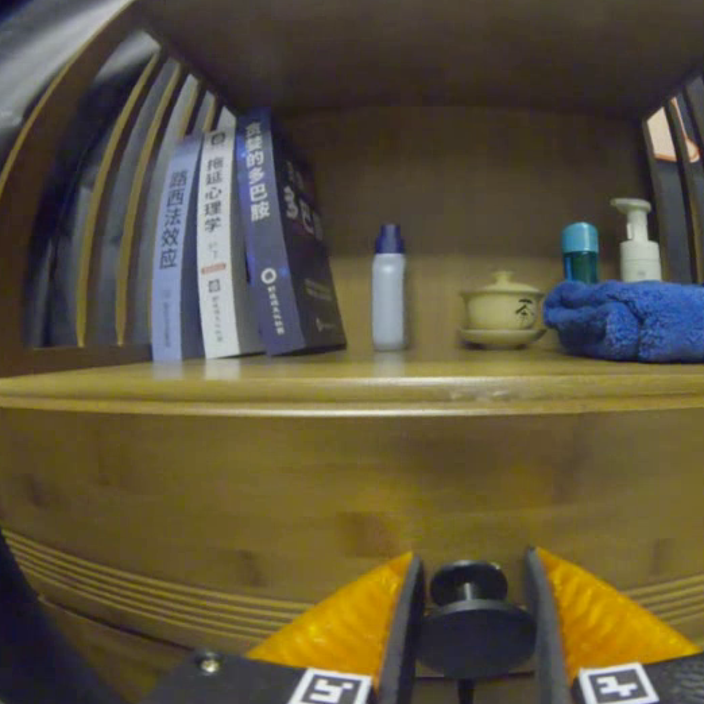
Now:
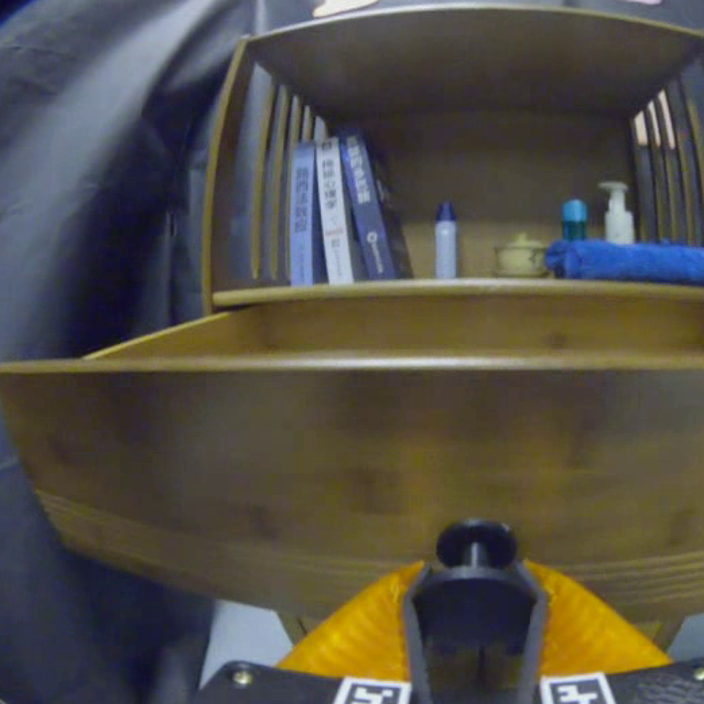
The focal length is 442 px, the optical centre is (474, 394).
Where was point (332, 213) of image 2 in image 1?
[213, 238]
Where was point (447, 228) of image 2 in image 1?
[391, 263]
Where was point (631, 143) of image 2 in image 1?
[646, 153]
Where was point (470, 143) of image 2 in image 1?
[428, 146]
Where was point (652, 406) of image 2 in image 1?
moved
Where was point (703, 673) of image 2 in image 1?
on the gripper
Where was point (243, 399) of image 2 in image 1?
moved
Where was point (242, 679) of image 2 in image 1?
on the gripper
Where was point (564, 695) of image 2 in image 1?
on the gripper
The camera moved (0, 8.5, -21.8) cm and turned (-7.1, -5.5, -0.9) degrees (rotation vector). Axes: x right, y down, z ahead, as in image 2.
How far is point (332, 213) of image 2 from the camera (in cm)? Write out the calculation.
Match in image 1: (213, 238)
Lens distortion: too large to triangulate
Estimated depth ≈ 51.6 cm
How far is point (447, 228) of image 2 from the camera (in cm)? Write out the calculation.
Match in image 1: (391, 263)
Lens distortion: too large to triangulate
Estimated depth ≈ 59.0 cm
